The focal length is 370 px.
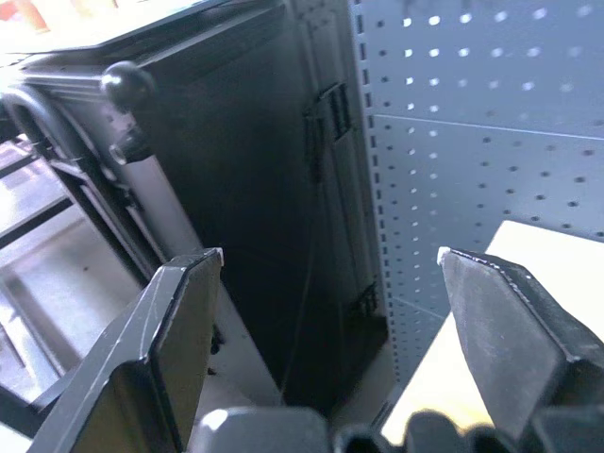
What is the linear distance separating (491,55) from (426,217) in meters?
0.225

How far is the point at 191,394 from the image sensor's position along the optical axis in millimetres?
76

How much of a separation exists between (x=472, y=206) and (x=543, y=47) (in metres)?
0.183

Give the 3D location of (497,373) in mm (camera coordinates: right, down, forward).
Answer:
(41, 30, 77)

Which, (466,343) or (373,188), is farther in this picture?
(373,188)

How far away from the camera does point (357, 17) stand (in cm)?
39.4

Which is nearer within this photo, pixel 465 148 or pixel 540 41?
pixel 540 41

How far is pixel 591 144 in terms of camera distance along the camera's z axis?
305mm

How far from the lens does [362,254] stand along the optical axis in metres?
0.877

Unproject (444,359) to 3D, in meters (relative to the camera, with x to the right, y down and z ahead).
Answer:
(0.106, 0.097, 0.275)

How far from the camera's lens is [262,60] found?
483mm

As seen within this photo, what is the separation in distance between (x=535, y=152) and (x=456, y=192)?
0.343 feet

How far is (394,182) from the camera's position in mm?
507

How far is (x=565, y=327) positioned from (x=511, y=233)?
0.356m

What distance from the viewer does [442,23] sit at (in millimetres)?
336

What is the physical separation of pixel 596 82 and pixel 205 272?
0.331 m

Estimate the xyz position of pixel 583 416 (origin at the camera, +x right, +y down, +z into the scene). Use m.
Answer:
(0.040, 0.027, 0.052)

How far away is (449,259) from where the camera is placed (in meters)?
0.102

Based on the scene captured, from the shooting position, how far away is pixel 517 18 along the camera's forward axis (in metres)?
0.295

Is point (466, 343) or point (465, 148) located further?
point (465, 148)

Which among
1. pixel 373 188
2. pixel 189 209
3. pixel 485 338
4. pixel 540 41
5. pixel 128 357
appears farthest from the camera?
pixel 373 188

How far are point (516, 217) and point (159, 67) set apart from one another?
1.328 feet

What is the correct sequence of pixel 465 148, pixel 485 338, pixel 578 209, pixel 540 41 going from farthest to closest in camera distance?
pixel 465 148 > pixel 578 209 > pixel 540 41 > pixel 485 338
